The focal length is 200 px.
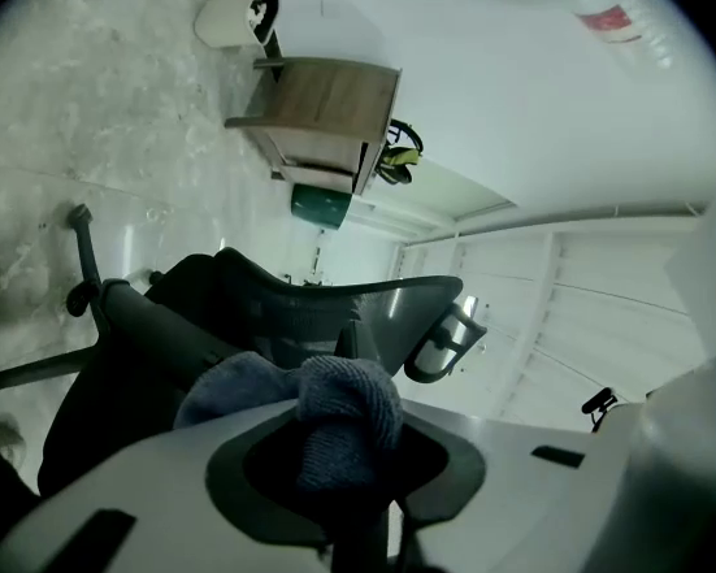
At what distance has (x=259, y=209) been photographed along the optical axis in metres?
1.43

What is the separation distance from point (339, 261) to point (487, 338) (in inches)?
184.47

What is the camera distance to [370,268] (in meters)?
6.36

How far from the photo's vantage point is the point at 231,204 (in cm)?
100.9

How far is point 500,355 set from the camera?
219.0 cm

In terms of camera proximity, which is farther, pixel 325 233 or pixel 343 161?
pixel 325 233

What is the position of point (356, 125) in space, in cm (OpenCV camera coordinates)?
(0.6, -72.0, 75.3)

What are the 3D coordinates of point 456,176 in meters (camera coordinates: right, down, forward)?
(1.184, -1.324, 2.099)

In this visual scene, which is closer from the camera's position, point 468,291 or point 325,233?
point 468,291

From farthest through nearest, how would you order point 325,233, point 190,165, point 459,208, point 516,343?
1. point 325,233
2. point 459,208
3. point 516,343
4. point 190,165

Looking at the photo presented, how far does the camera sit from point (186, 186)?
612 millimetres

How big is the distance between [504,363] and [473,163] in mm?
2272

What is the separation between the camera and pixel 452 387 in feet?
9.35

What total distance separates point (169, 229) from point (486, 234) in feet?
11.63

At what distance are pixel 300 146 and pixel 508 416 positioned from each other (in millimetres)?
3152

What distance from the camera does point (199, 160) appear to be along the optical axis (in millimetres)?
635

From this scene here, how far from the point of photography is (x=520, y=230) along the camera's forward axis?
83.01 inches

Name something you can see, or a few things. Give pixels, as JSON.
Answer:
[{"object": "bunched blue cloth", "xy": [345, 411]}]
